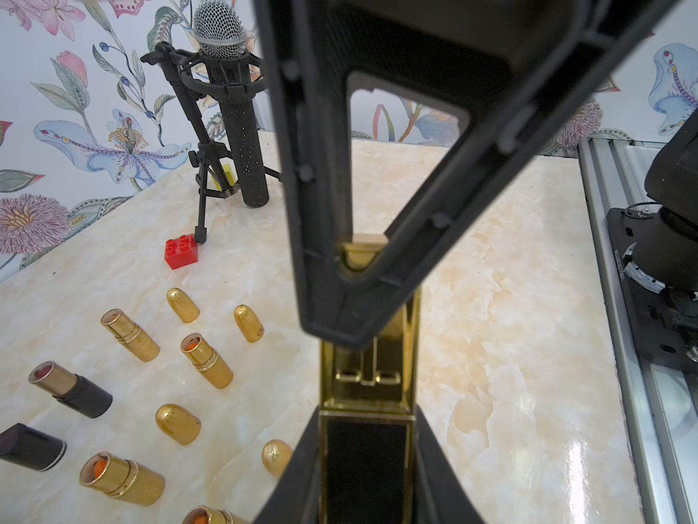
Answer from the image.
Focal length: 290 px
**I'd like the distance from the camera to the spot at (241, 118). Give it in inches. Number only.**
14.7

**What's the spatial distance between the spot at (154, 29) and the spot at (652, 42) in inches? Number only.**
32.4

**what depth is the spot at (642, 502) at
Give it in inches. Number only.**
7.2

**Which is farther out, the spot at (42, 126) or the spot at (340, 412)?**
spot at (42, 126)

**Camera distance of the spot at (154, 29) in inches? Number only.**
21.8

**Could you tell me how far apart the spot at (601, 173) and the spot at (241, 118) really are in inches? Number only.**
20.5

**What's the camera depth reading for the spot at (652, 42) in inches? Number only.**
15.4

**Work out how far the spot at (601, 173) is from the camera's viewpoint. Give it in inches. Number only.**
16.4

